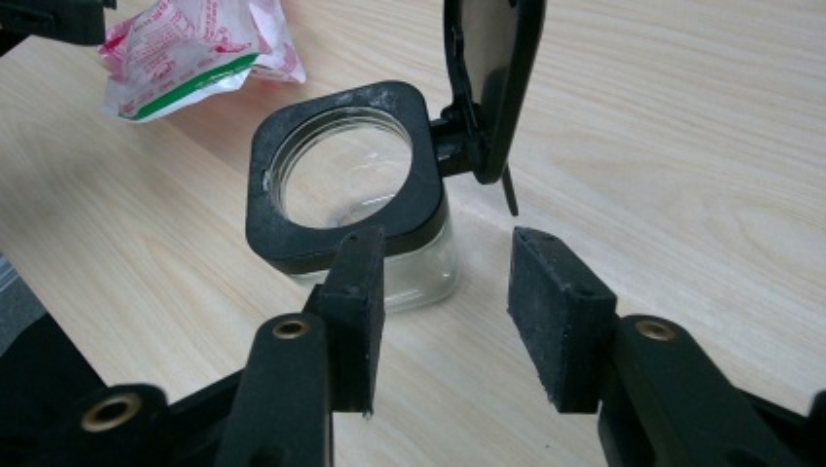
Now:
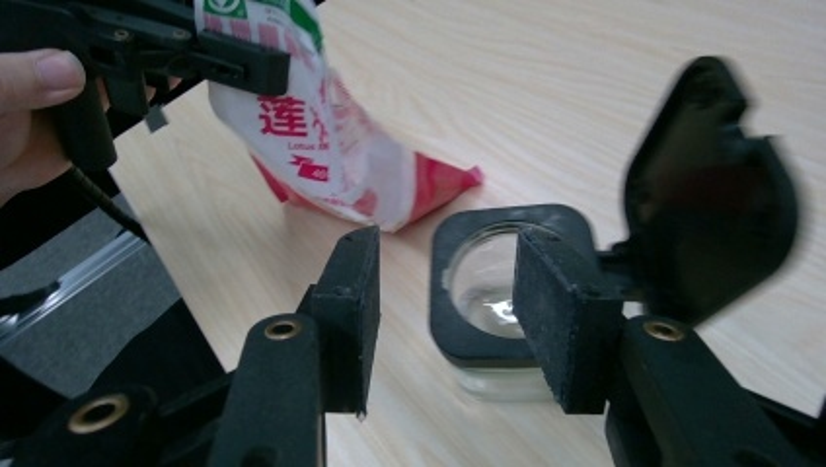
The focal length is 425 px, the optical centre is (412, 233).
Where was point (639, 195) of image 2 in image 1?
[457, 44]
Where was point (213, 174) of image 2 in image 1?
[50, 134]
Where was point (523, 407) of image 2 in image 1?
[399, 320]
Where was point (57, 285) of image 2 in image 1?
out of view
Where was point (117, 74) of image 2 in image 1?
out of view
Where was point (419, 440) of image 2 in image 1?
hidden
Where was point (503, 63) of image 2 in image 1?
out of view
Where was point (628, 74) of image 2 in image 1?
out of view
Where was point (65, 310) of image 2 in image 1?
out of view
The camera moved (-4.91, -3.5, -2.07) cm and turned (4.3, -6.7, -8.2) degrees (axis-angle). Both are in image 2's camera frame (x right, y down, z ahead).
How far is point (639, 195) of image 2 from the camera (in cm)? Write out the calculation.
Match in image 1: (457, 44)
Lens distortion: small
Without the rotation = (457, 44) rotated by (-4.3, 6.7, 8.2) degrees = (530, 89)
Disparity in x = 530 - 639 = -109 px
Pixels from centre = 530 - 412 = 118 px
Depth = (focal length * move right - pixels from centre * move ahead) / disparity = (425 * (-4.91) - 118 * (-2.07)) / (-109) = (-2086.75 - (-244.26)) / (-109) = -1842.49 / (-109) = 16.9 cm
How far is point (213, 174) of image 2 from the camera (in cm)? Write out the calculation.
Match in image 1: (50, 134)
Lens distortion: small
Without the rotation = (50, 134) rotated by (-4.3, 6.7, 8.2) degrees = (147, 132)
Disparity in x = 147 - 213 = -66 px
Pixels from centre = 147 - 412 = -265 px
Depth = (focal length * move right - pixels from centre * move ahead) / disparity = (425 * (-4.91) - (-265) * (-2.07)) / (-66) = (-2086.75 - 548.55) / (-66) = -2635.3 / (-66) = 39.9 cm
